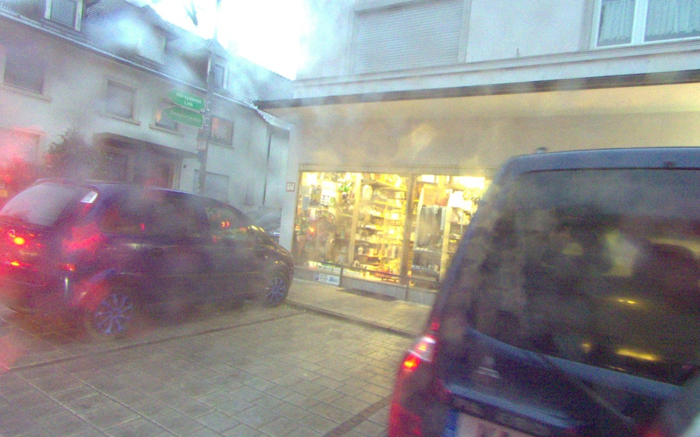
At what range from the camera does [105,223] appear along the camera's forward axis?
432 centimetres

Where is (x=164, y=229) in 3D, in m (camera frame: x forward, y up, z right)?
(5.14, -0.13, -2.23)

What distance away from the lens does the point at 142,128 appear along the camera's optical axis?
1836 centimetres

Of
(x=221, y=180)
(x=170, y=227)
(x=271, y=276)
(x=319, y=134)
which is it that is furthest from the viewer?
(x=221, y=180)

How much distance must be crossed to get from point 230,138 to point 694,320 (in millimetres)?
22440

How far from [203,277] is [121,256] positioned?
1058 mm

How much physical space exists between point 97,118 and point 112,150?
126 cm

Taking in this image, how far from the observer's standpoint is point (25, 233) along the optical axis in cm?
409

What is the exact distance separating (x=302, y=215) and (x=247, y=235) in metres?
4.02

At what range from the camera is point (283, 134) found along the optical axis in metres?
22.6

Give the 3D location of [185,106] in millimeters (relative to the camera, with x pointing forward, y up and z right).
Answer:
(7634, 1911, -2914)

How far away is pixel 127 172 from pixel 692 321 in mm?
19889

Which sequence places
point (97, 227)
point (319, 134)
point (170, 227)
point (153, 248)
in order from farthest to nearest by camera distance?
point (319, 134)
point (170, 227)
point (153, 248)
point (97, 227)

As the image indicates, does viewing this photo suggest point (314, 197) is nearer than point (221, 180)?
Yes

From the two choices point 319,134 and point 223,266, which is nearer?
point 223,266

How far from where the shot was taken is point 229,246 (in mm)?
5645

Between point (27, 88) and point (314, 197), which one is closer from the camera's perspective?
point (314, 197)

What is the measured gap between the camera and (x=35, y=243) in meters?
4.04

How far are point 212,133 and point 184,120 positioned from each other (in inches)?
20.1

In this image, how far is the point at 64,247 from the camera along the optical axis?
13.0 ft

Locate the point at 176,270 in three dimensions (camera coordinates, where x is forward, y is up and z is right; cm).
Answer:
(486, -58, -199)

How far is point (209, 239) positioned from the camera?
17.8 feet

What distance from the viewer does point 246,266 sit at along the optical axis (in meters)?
5.91
